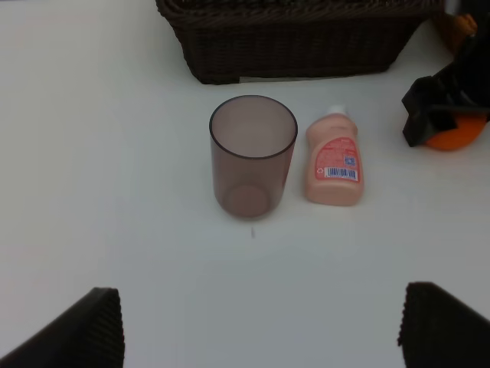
How far apart sideways are the gripper tips and the pink bottle near (334, 172), and in what direction? Reply in plain English.
Around 8 cm right.
How far are the pincers' tips from the mauve cup near (253, 128)? Reply in plain English.
approx 26 cm
Depth of the pink bottle near (334, 172) from the viewer? Reply in plain English.
Roughly 42 cm from the viewpoint.
